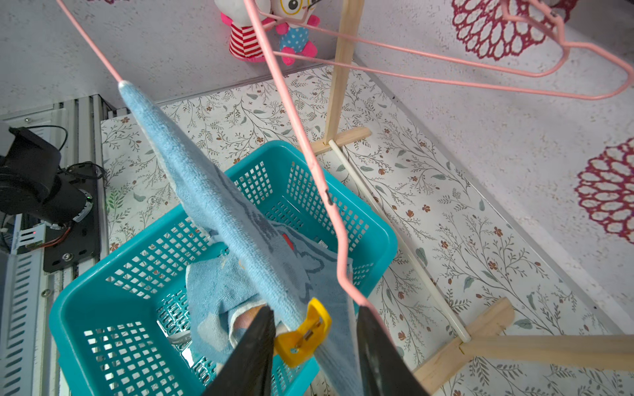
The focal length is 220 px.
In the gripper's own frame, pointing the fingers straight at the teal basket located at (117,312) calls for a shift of 25.8 centimetres to the left and 17.0 centimetres down.
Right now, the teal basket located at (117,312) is 33.4 centimetres from the gripper tips.
